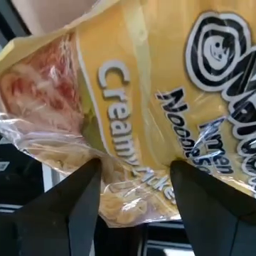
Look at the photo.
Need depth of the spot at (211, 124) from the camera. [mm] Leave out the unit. 85
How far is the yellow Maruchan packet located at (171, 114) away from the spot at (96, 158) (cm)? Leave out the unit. 3.9
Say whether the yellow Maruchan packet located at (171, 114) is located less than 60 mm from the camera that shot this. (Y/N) N
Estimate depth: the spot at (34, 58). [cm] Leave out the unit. 8.2
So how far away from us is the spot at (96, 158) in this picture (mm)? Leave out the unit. 103
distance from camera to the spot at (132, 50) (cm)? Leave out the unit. 7.4
